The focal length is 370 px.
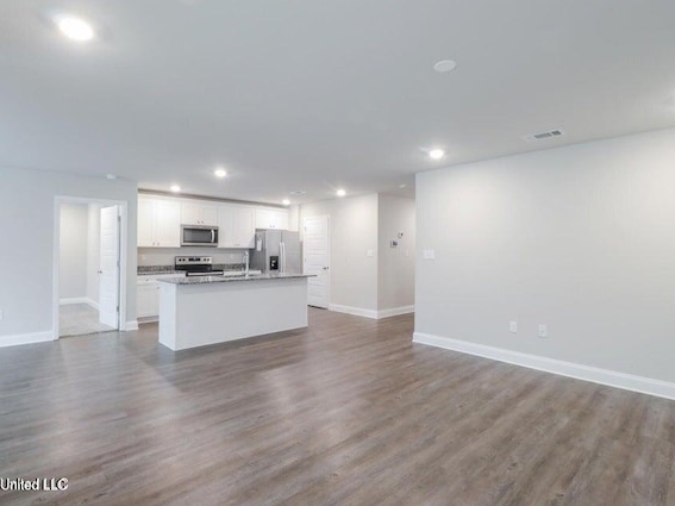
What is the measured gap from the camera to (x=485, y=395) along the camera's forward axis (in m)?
3.32

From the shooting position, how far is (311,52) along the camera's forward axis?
2.17 meters

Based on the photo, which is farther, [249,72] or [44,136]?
[44,136]

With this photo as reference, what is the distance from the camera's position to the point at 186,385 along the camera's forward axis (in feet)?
11.7

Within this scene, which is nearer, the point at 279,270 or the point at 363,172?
the point at 363,172

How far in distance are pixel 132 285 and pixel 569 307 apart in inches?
246

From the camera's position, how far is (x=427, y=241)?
512 centimetres

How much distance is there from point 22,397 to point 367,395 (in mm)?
3059

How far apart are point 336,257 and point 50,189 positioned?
4.92 metres

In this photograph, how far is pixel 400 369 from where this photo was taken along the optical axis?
4.04 m

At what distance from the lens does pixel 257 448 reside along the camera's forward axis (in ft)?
8.05

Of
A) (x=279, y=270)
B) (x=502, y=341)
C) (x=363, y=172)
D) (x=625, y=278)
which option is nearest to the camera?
(x=625, y=278)

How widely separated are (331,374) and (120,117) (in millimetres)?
3132

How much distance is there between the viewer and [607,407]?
3.08 meters

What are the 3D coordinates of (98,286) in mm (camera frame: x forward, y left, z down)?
(7999, 5150, 717)

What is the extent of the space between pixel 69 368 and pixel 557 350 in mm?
5367

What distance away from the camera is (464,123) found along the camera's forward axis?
3.29 metres

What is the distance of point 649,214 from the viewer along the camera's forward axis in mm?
3408

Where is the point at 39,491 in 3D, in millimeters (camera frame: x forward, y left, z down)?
(2033, 1623, 1300)

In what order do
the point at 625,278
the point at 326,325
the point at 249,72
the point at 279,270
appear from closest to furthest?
1. the point at 249,72
2. the point at 625,278
3. the point at 326,325
4. the point at 279,270

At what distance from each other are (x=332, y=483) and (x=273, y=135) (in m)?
3.02

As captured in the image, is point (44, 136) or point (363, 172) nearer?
point (44, 136)

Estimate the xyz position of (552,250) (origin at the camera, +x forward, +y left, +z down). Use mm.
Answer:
(4003, -2393, -27)
